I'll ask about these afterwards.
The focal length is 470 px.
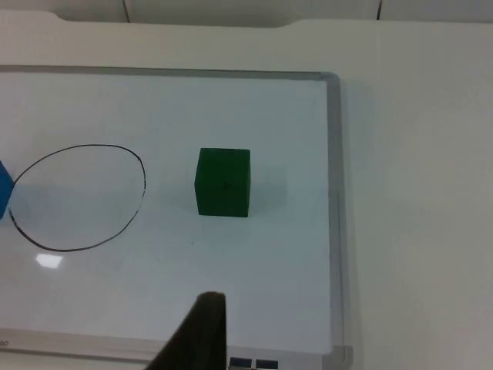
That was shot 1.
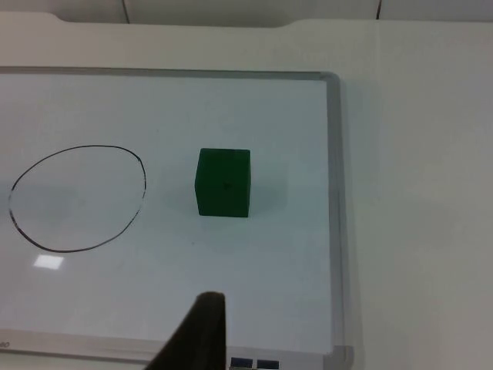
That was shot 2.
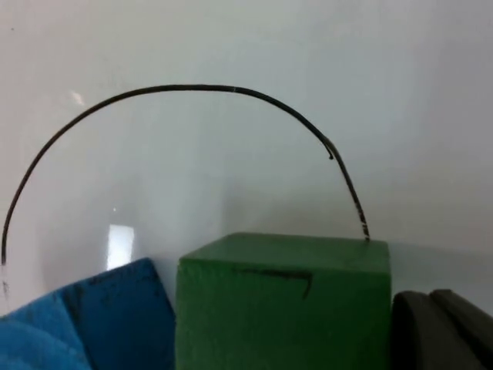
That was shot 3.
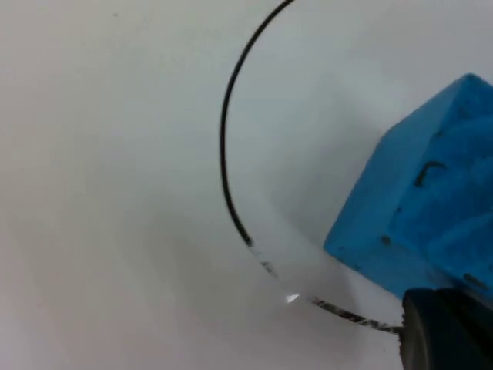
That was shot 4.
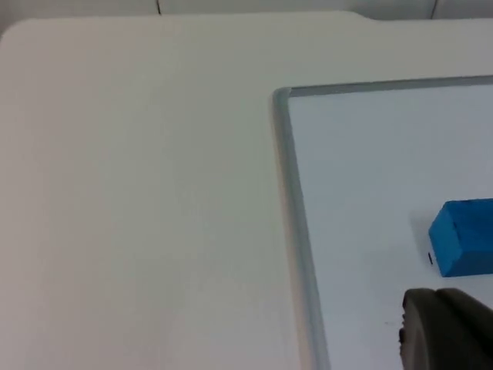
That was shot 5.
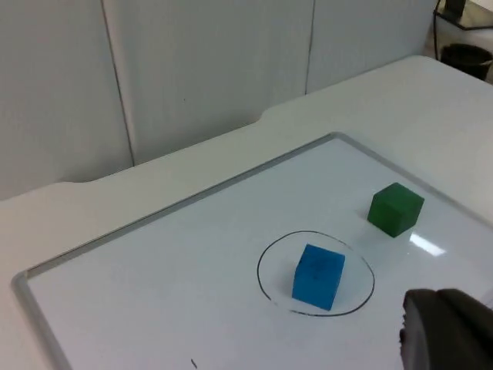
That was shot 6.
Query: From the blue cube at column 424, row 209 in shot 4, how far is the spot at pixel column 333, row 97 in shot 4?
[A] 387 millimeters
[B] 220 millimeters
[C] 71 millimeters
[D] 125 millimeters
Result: C
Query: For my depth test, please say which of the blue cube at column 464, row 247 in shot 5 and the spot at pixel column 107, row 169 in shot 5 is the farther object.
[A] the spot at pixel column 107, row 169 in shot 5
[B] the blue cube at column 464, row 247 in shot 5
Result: A
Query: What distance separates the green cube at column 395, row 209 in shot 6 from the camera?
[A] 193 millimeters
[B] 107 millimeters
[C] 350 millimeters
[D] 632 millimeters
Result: D
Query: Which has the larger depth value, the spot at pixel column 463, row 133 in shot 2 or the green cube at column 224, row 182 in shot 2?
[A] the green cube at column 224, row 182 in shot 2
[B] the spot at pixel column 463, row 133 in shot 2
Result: B
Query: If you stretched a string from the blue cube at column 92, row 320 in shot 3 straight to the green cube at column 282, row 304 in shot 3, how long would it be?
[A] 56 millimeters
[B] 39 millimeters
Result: A
